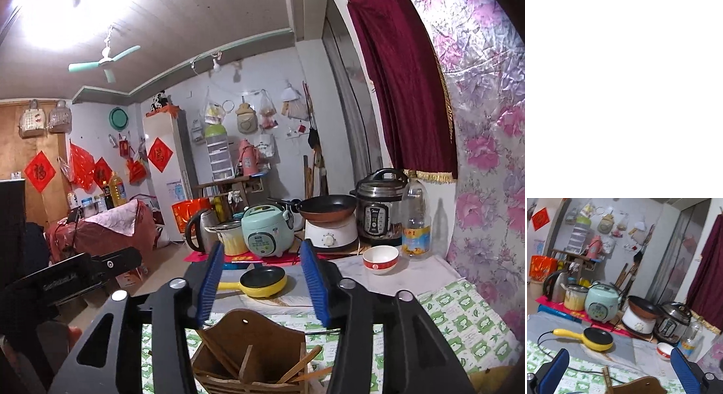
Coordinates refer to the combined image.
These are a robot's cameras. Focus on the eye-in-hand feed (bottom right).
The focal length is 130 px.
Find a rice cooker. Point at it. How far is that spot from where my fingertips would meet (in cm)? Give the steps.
Where the fingertips would meet: at (619, 347), depth ≈ 13.1 cm
Rice cooker: at (601, 305), depth ≈ 73.8 cm
Ahead = object depth - fingertip depth = 73.8 - 13.1 = 60.7 cm
Right of the fingertips ≈ -10.5 cm
Down from the fingertips ≈ -8.4 cm
Straight-line distance = √(ahead² + right² + down²) = √(60.7² + (-10.5)² + (-8.4)²) = 62.2 cm
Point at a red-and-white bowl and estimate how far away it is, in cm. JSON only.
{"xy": [664, 351], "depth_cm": 65.5}
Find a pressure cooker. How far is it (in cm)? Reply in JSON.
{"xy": [674, 321], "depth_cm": 80.1}
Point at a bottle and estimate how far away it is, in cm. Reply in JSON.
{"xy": [691, 338], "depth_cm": 70.1}
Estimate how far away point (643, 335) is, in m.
0.823
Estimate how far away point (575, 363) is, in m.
0.435
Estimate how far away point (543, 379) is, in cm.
6.6
